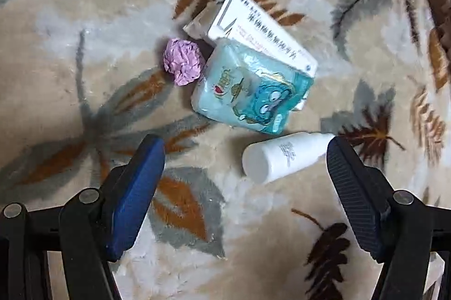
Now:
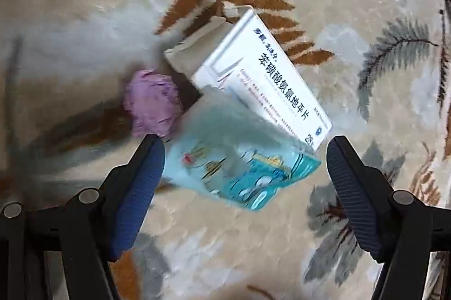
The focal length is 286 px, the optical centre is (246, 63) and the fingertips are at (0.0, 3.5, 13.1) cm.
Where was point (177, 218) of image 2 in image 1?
[219, 152]
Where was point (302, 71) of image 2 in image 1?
[284, 28]
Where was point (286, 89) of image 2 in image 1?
[273, 36]
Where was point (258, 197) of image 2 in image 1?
[276, 118]
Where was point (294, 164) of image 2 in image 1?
[293, 79]
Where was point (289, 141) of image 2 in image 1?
[285, 65]
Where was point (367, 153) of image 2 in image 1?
[357, 90]
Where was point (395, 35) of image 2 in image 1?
out of view
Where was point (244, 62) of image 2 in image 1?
[238, 20]
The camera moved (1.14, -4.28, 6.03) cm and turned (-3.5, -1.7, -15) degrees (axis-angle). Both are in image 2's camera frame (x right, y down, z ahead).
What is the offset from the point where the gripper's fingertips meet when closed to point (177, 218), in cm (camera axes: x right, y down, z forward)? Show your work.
Same point in image 1: (219, 152)
Lens distortion: too large to triangulate
Depth ≈ 13.9 cm
Right of the camera ≈ -3.8 cm
Down from the camera ≈ 8.6 cm
Offset = (right, down, depth) - fingertips = (-3.8, 8.6, 13.9) - (0.0, 3.5, 13.1) = (-3.8, 5.1, 0.8) cm
Between the fingers? no
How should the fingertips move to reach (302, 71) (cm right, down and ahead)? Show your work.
Same point in image 1: (284, 28)
Lens distortion: small
With the camera's turn undone = (284, 28) rotated by (3.5, 1.7, 15) degrees = (303, 22)
Shift in y = 22 - 71 = -49 px
Pixels from centre = 22 - 63 = -41 px
Depth = (focal length · move down - pixels from centre · move ahead) / shift = (286 · (-4.28) - (-41) · 6.03) / (-49) = (-1224.08 - (-247.23)) / (-49) = -976.85 / (-49) = 19.9 cm
Right of the camera = (x - centre x) · depth / focal length = (302 - 246) · 19.9 / 286 = 3.9 cm
Down from the camera = (y - centre y) · depth / focal length = (71 - 63) · 19.9 / 286 = 0.6 cm
Offset = (right, down, depth) - fingertips = (3.9, 0.6, 19.9) - (0.0, 3.5, 13.1) = (3.9, -2.9, 6.8) cm
Between the fingers? no
